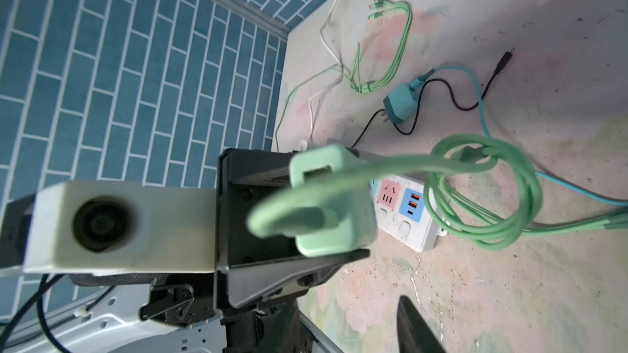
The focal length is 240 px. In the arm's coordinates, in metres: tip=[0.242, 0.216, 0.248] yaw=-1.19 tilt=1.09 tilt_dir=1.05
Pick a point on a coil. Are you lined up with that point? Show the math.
Coil: at (484, 189)
Where the gripper would land if lowered vertically: (521, 273)
Gap right in the image ~ -0.019 m
Gap up in the image ~ 0.084 m
Image right, in the arm's axes = (cos(yaw), sin(yaw)) = (cos(-1.19), sin(-1.19)) = (0.372, -0.928)
Image up, in the arm's axes = (-sin(yaw), cos(yaw)) = (0.928, 0.372)
Move = gap right * image right + gap up * image up = -0.019 * (0.372, -0.928) + 0.084 * (0.928, 0.372) = (0.071, 0.049) m
New position = tip + move = (0.242, 0.216) + (0.071, 0.049) = (0.313, 0.265) m
Length of the move = sqrt(0.071**2 + 0.049**2) = 0.086 m
Lined up (within 0.02 m)? 0.086 >= 0.02, so no
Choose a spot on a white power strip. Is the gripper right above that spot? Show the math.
White power strip: at (407, 214)
Where the gripper would land if lowered vertically: (521, 273)
Gap right in the image ~ -0.106 m
Gap up in the image ~ 0.063 m
Image right, in the arm's axes = (cos(yaw), sin(yaw)) = (cos(-1.19), sin(-1.19)) = (0.372, -0.928)
Image up, in the arm's axes = (-sin(yaw), cos(yaw)) = (0.928, 0.372)
Move = gap right * image right + gap up * image up = -0.106 * (0.372, -0.928) + 0.063 * (0.928, 0.372) = (0.019, 0.122) m
New position = tip + move = (0.242, 0.216) + (0.019, 0.122) = (0.261, 0.338) m
Length of the move = sqrt(0.019**2 + 0.122**2) = 0.123 m
Lined up (within 0.02 m)? 0.123 >= 0.02, so no
